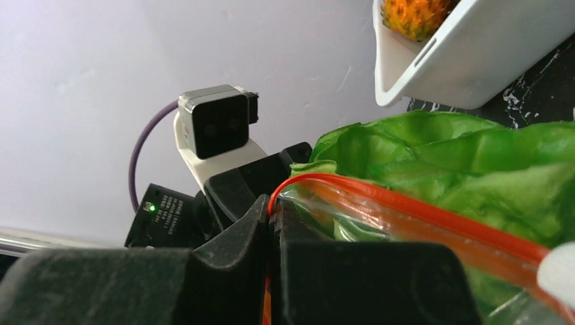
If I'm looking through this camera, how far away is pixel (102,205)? about 69.4 centimeters
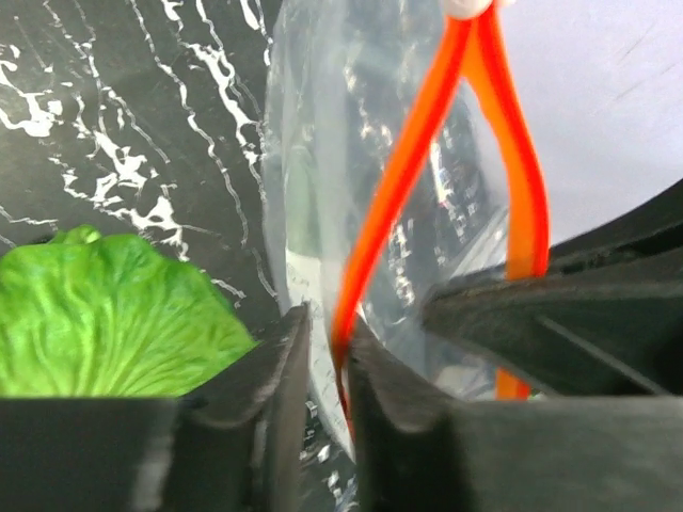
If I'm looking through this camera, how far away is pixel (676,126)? about 56.6 centimeters
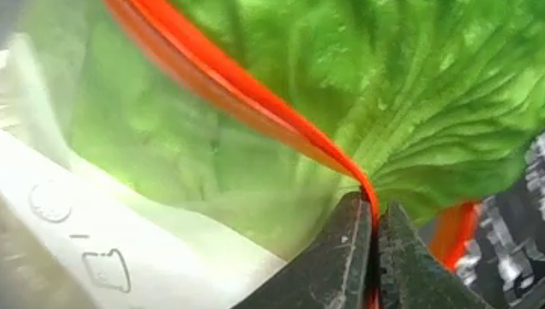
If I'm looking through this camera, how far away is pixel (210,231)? about 13.3 centimeters
